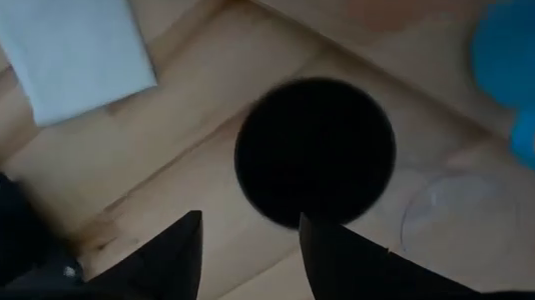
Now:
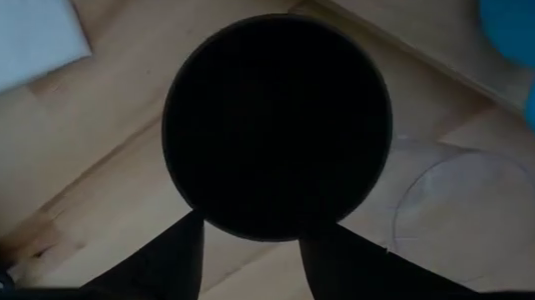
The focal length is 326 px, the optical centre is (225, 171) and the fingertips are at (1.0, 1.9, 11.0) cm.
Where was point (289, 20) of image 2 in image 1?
[324, 81]
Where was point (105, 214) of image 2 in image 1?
[159, 215]
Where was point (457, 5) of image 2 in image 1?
[455, 57]
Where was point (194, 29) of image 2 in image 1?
[244, 66]
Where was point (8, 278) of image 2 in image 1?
[78, 265]
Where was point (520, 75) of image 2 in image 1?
[507, 114]
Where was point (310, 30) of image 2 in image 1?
[338, 87]
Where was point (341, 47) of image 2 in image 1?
[360, 100]
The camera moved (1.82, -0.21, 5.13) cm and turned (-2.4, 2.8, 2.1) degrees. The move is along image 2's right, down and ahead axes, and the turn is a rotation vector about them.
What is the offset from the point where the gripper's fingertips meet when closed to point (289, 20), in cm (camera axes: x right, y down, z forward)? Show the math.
Same point in image 1: (324, 81)
Lens distortion: small
Without the rotation = (324, 81) rotated by (2.4, -2.8, -2.1) degrees = (304, 64)
Disparity in y = 64 − 20 = 44 px
Pixels from centre = 64 − 171 = -107 px
Depth = (focal length × move down − pixels from centre × move ahead) ÷ disparity = (326 × (-0.21) − (-107) × 5.13) ÷ 44 = (-68.46 − (-548.91)) ÷ 44 = 480.45 ÷ 44 = 10.9 cm
Right of the camera = (x − centre x) × depth ÷ focal length = (289 − 225) × 10.9 ÷ 326 = 2.1 cm
Down from the camera = (y − centre y) × depth ÷ focal length = (20 − 171) × 10.9 ÷ 326 = -5.0 cm
From the fingertips = (right, down, depth) − fingertips = (2.1, -5.0, 10.9) − (1.0, 1.9, 11.0) = (1.1, -6.9, -0.1) cm
Between the fingers? no
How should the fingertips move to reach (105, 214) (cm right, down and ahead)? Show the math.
Same point in image 1: (159, 215)
Lens distortion: small
Without the rotation = (159, 215) rotated by (2.4, -2.8, -2.1) degrees = (144, 204)
Disparity in x = 144 − 105 = 39 px
Pixels from centre = 144 − 225 = -81 px
Depth = (focal length × move right − pixels from centre × move ahead) ÷ disparity = (326 × 1.82 − (-81) × 5.13) ÷ 39 = (593.32 − (-415.53)) ÷ 39 = 1008.85 ÷ 39 = 25.9 cm
Right of the camera = (x − centre x) × depth ÷ focal length = (105 − 225) × 25.9 ÷ 326 = -9.5 cm
Down from the camera = (y − centre y) × depth ÷ focal length = (214 − 171) × 25.9 ÷ 326 = 3.4 cm
From the fingertips = (right, down, depth) − fingertips = (-9.5, 3.4, 25.9) − (1.0, 1.9, 11.0) = (-10.5, 1.5, 14.9) cm
Between the fingers? no
